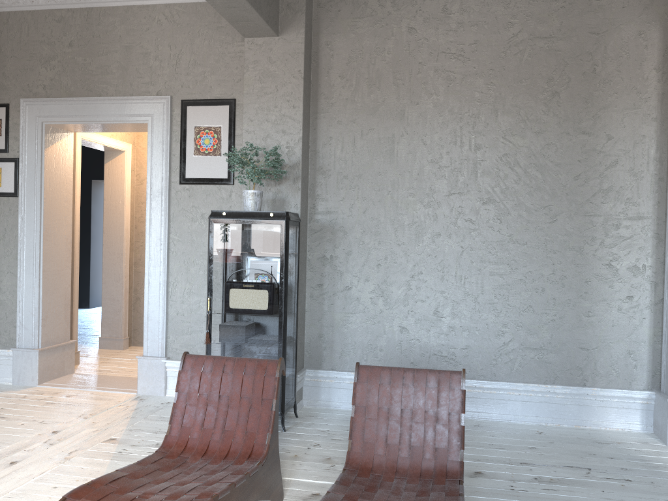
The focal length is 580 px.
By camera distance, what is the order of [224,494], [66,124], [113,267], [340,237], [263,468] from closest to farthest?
1. [224,494]
2. [263,468]
3. [340,237]
4. [66,124]
5. [113,267]

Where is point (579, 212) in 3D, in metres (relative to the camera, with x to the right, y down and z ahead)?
(1.57, -0.27, 4.11)

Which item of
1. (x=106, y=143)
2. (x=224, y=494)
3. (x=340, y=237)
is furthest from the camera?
(x=106, y=143)

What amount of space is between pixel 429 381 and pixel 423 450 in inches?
11.6

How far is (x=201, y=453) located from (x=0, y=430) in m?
1.98

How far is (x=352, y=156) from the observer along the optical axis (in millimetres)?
4384

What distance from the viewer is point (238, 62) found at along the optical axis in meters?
4.53

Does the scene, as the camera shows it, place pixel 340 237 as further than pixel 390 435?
Yes

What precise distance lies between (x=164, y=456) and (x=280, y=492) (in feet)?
1.97

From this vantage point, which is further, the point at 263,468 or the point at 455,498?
the point at 263,468

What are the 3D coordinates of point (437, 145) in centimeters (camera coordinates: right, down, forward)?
(58, -77, 427)

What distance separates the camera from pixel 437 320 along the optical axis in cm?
429

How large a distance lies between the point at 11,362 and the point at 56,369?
13.8 inches

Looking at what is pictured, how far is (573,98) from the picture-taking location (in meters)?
4.11

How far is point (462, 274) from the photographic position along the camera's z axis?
14.0 feet

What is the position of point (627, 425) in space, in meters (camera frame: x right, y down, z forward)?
(1.88, 1.22, 4.05)

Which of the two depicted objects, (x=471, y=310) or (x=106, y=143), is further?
(x=106, y=143)

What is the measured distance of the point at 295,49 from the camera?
4.25 meters

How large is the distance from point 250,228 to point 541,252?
207cm

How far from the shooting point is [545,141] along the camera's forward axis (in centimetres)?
415

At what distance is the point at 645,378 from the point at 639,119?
1.81 meters

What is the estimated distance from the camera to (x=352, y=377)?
4357 mm

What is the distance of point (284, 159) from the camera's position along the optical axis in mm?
4268
